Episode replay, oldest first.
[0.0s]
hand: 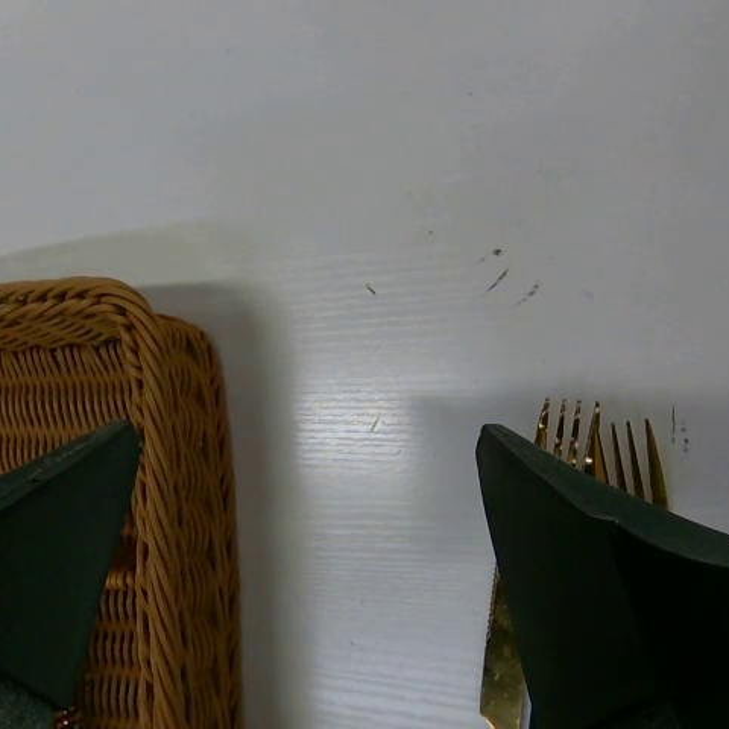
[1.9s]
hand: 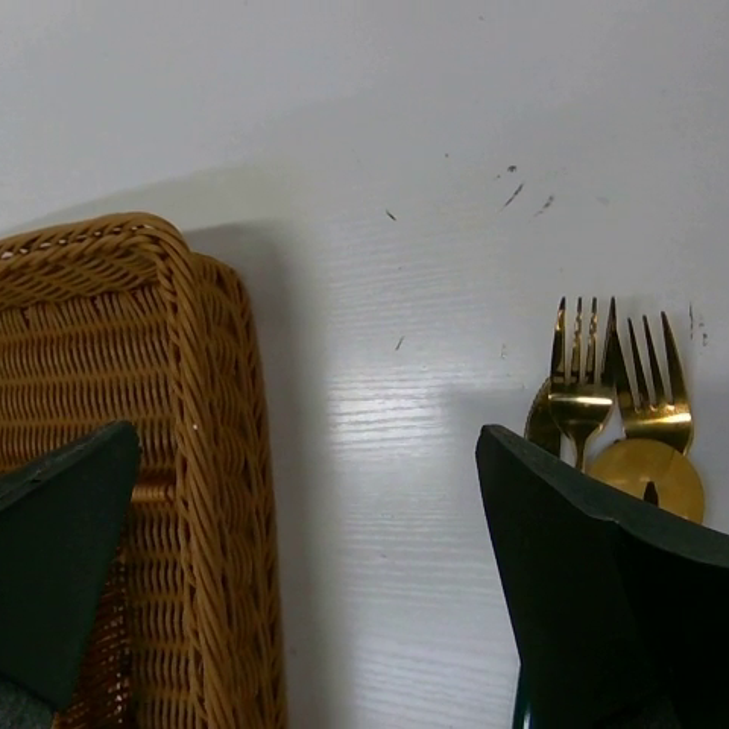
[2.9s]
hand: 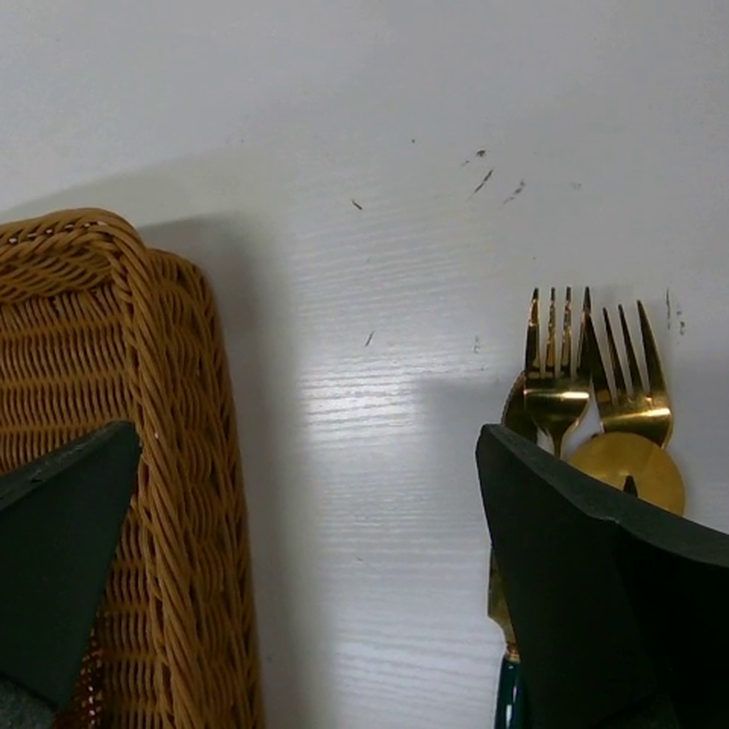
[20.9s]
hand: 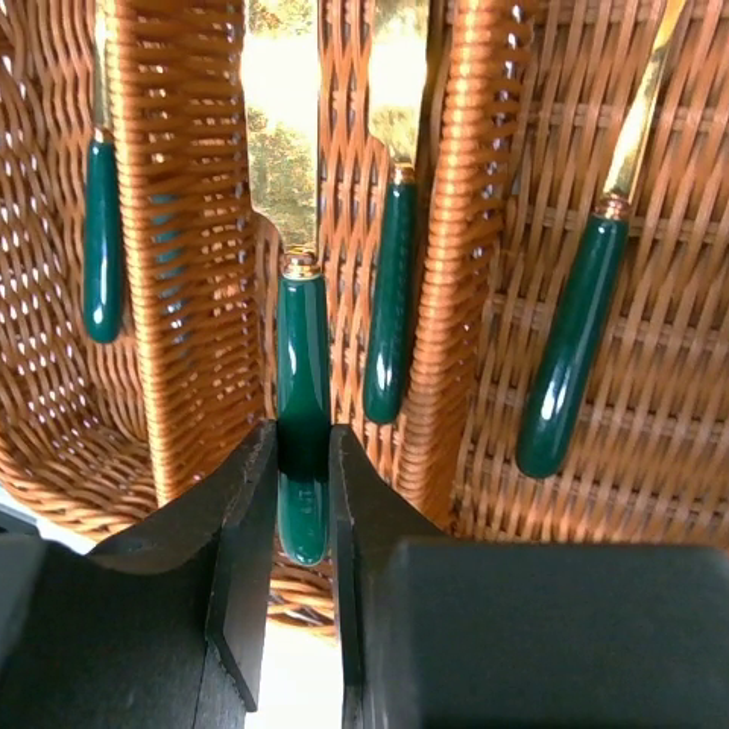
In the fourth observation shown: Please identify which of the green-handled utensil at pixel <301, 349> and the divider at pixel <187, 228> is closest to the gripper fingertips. The green-handled utensil, it's closer.
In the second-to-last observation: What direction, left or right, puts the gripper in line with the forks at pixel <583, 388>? Right, that's it.
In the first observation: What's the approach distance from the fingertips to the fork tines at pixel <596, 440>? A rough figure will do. 41mm in the pointing direction.
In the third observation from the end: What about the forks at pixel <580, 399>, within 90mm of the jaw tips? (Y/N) N.
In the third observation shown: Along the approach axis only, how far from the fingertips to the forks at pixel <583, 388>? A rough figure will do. Close to 55mm.
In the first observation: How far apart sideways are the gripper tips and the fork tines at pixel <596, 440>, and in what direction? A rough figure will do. That's 108mm right.
